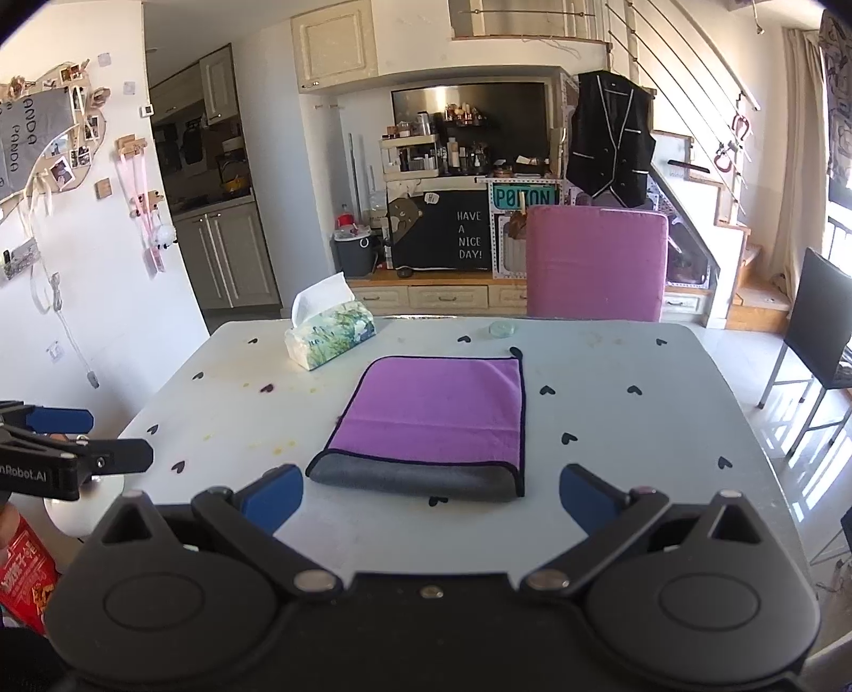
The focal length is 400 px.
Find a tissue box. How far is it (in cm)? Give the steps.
Location: (344, 325)
Edge pixels: (290, 355), (369, 312)
Size in pixels = √((369 − 290)² + (355 − 312)²) = 90 px
Real size ≈ 18.7 cm
Distance from the camera = focal length × real size ÷ size in pixels = 400 × 18.7 ÷ 90 = 83.1 cm
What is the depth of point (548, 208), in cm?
175.4
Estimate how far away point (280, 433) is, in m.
0.621
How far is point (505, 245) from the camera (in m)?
2.118
